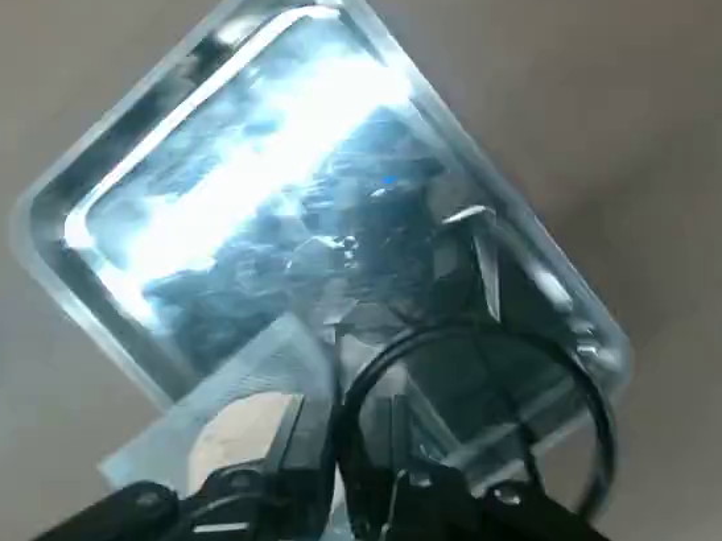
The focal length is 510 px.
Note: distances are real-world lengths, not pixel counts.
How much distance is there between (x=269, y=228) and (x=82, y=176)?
98mm

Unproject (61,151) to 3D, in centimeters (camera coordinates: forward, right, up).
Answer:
(27.1, -15.7, 6.3)

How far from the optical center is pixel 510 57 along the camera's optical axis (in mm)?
245

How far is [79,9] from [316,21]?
119mm

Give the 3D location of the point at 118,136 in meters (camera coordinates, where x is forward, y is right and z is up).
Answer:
(0.257, -0.121, 0.067)

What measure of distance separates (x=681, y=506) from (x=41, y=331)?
1.227ft

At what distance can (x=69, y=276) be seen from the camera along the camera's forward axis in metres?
0.278

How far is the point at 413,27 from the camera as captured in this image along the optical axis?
245mm

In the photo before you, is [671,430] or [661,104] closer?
[661,104]

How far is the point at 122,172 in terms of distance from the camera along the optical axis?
0.268 metres

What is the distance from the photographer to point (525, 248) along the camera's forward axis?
25.8 centimetres

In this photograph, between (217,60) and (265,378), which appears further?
(265,378)

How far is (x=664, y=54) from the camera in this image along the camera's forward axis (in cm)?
23.9

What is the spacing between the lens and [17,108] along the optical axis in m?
0.268

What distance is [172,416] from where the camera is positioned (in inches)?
10.60

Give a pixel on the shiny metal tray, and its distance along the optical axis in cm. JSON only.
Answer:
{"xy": [52, 224], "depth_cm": 27.2}

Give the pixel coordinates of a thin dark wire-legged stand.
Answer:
[527, 440]

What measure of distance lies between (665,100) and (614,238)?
0.071m

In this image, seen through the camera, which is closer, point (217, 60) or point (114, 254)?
point (217, 60)
